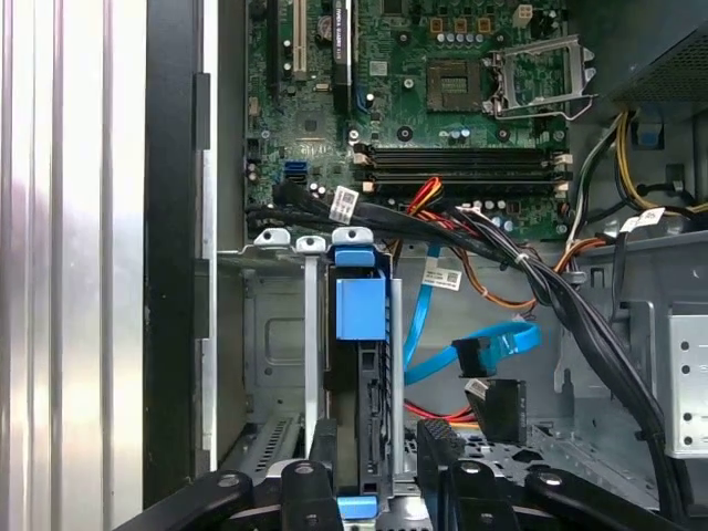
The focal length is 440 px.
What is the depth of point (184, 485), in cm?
16.7
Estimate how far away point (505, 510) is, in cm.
9.0
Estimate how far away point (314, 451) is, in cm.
13.0
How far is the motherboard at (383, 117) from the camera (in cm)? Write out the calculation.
True size ≈ 24.2 cm
Edges: (248, 115), (565, 120)
Size in the image = √((565 - 248)² + (120 - 115)²) = 317 px
Depth = focal length · true size / size in the image = 440 · 24.2 / 317 = 33.6 cm
